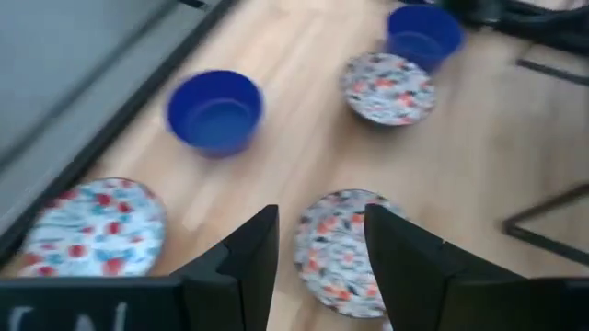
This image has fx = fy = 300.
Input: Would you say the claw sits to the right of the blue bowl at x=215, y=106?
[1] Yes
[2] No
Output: 1
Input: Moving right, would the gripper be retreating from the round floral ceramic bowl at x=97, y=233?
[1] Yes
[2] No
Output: 1
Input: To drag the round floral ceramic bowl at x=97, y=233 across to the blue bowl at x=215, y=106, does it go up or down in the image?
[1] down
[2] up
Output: 2
